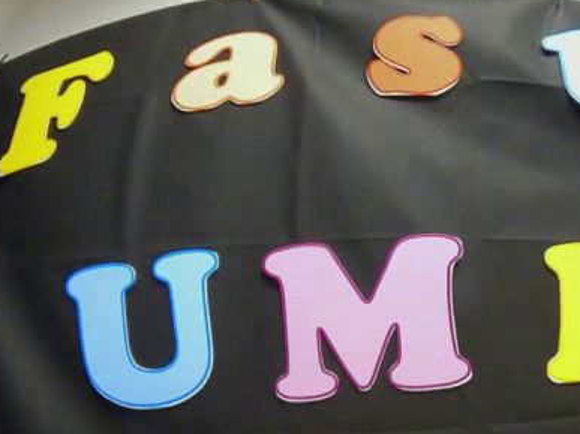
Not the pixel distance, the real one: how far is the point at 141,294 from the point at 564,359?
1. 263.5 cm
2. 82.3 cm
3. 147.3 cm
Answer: 2
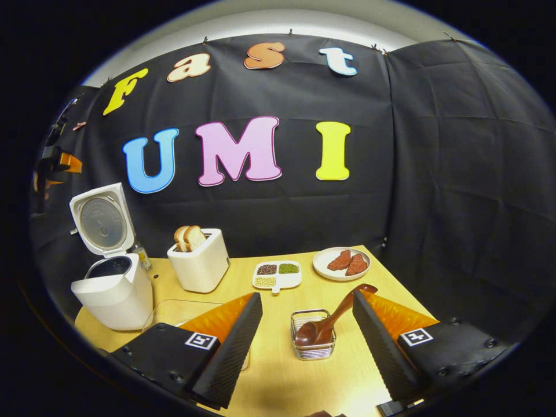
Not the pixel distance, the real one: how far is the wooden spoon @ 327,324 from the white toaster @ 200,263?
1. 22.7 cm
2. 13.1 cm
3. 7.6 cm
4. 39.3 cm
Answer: 4
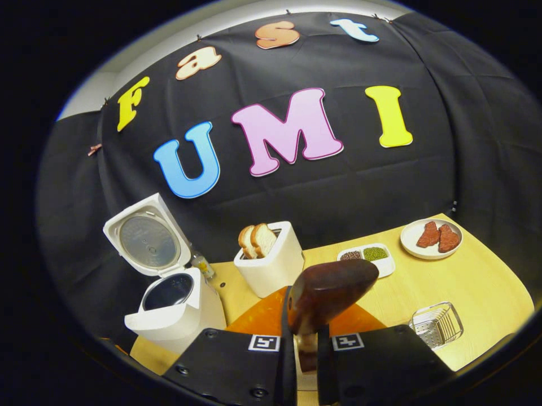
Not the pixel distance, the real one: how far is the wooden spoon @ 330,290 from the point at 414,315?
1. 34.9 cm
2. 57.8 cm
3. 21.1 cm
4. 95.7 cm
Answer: 1
